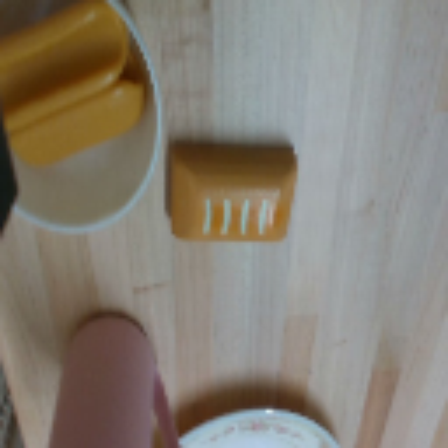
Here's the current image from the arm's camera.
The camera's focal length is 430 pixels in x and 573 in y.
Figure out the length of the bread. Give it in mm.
roughly 89 millimeters
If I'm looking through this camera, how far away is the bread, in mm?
roughly 310 millimeters
